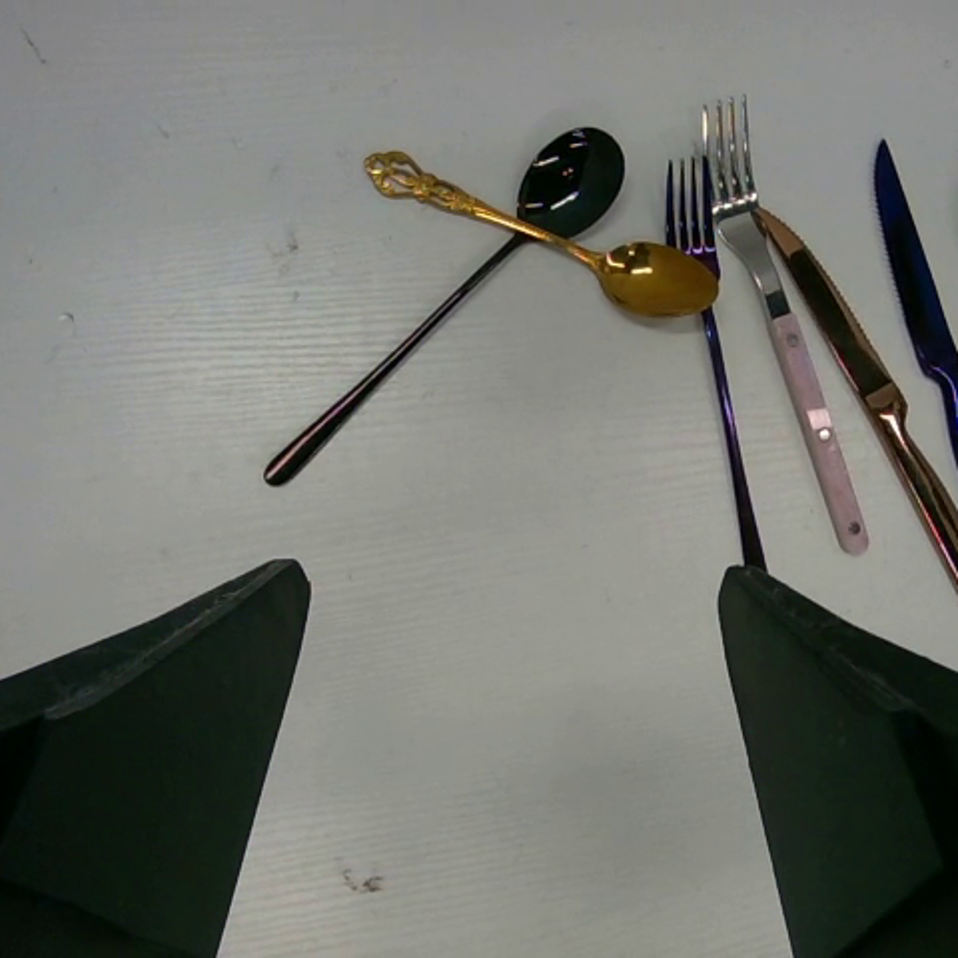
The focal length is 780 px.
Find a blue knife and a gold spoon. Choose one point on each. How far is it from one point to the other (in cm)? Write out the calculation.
Blue knife: at (919, 298), depth ≈ 37.2 cm
Gold spoon: at (657, 280), depth ≈ 33.9 cm
Difference across the image ≈ 13.1 cm
Depth difference = 37.2 - 33.9 = 3.3 cm
Total distance = √(difference across the image² + depth difference²) = √(13.1² + 3.3²) = 13.5 cm
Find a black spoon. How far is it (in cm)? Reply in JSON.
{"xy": [573, 180], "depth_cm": 33.4}
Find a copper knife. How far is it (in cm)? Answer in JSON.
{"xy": [883, 404], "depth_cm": 36.6}
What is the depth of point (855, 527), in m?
0.36
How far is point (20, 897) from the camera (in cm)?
7.1
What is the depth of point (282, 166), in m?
0.34
